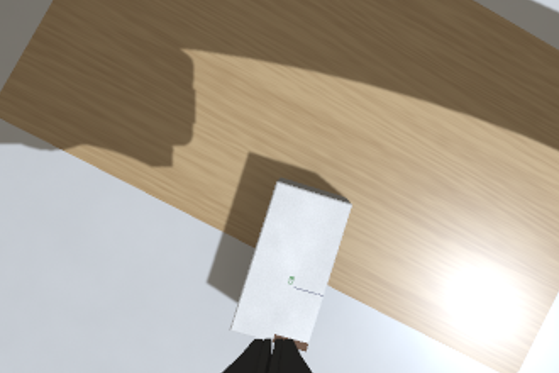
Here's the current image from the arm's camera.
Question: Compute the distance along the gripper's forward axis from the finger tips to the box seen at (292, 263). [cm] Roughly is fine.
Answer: 12 cm

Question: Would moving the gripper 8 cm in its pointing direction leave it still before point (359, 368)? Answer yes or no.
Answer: yes

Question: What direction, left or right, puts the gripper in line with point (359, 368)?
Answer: right

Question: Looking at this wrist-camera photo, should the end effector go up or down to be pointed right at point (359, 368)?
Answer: down

